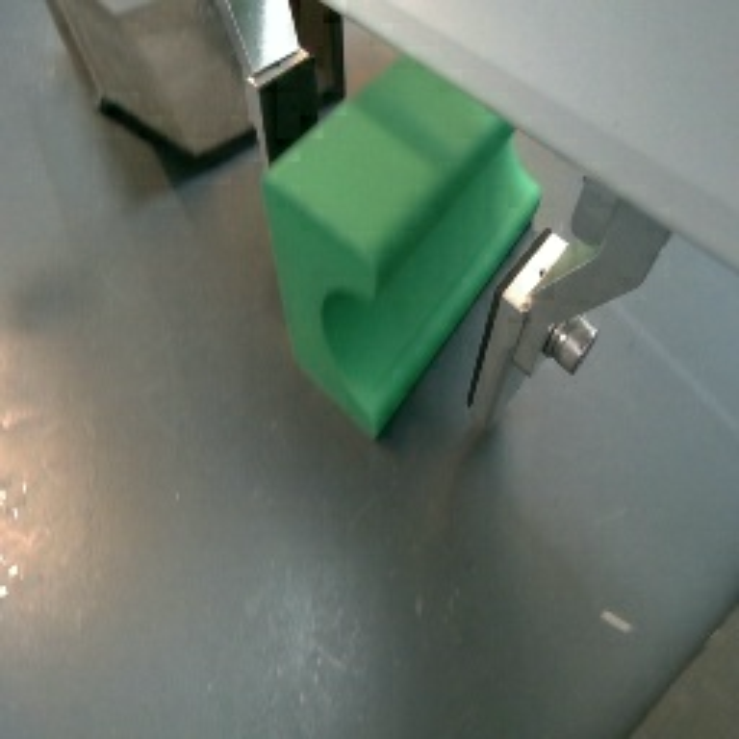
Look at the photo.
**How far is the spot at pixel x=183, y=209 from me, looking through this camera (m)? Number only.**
0.188

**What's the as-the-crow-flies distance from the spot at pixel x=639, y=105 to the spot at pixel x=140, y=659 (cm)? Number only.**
13.7

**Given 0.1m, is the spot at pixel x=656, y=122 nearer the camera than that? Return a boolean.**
True

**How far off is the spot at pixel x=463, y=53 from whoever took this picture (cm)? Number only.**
7.8

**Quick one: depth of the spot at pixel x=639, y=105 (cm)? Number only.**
6.2

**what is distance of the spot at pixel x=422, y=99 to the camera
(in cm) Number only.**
11.4

